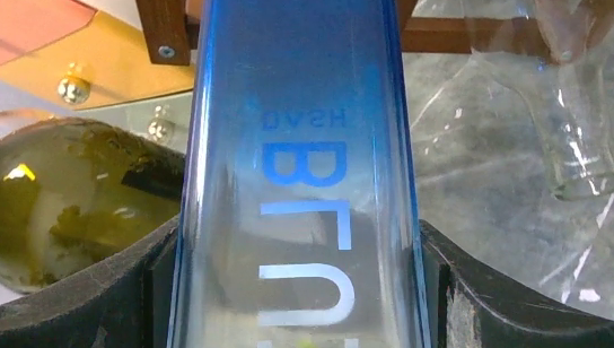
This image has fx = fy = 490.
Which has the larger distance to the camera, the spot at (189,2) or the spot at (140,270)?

The spot at (189,2)

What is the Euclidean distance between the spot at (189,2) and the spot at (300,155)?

13.8cm

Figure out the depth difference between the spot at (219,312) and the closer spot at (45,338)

4.2cm

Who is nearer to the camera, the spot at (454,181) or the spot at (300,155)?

The spot at (300,155)

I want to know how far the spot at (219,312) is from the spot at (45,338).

4.6cm

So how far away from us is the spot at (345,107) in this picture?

12.9cm

